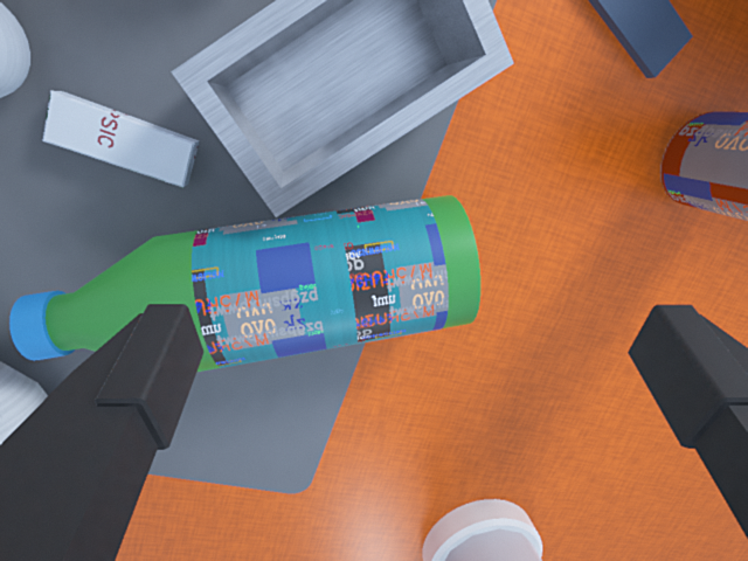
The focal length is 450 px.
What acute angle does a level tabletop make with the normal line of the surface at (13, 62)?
14°
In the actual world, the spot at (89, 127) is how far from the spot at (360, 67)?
4.9 in
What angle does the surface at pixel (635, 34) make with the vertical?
90°
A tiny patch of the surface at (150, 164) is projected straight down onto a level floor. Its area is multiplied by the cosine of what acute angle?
0°
